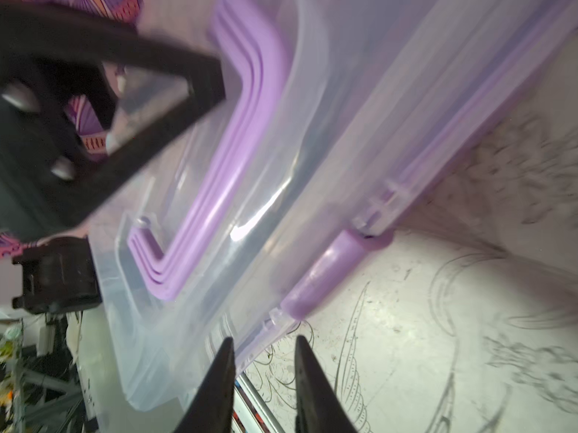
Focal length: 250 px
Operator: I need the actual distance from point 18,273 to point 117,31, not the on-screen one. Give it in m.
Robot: Straight line: 0.341 m.
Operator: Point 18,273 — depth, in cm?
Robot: Roughly 25.8 cm from the viewpoint.
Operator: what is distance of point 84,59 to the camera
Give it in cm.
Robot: Estimated at 6.9 cm.
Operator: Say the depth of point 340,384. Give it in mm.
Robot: 197 mm from the camera.
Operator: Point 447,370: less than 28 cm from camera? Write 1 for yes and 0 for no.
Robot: 1
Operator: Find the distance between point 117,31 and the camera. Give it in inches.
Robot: 2.8 in, roughly.
